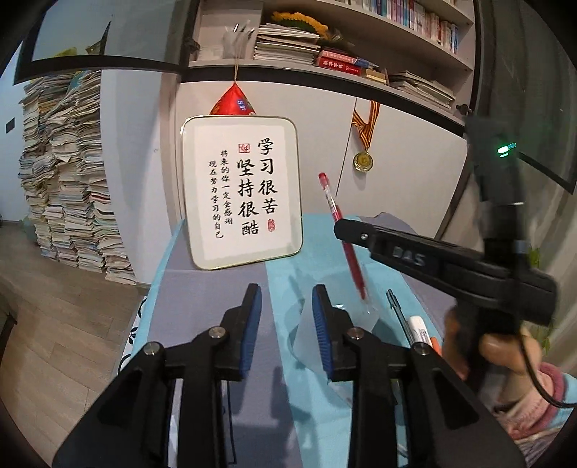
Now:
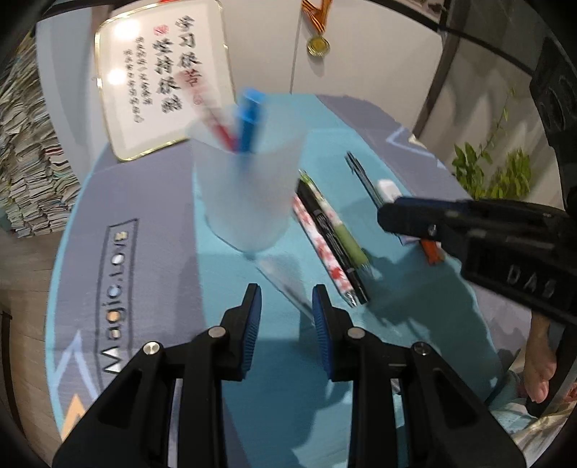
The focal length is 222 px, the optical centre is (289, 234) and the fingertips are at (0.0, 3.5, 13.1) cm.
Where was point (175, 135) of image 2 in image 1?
[251, 257]
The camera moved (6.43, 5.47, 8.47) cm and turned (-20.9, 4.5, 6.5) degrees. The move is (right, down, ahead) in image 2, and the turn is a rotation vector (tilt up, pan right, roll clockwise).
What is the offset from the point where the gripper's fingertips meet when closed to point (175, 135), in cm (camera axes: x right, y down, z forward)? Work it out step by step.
In image 1: (251, 257)
Lens distortion: too large to triangulate
Depth ≈ 25.5 cm
Right of the camera ≈ -15.8 cm
Down from the camera ≈ -13.7 cm
Offset = (right, down, depth) - fingertips = (-15.8, -13.7, 25.5) - (0.0, 3.5, 13.1) = (-15.8, -17.2, 12.4) cm
Is that point where the fingertips would close? no
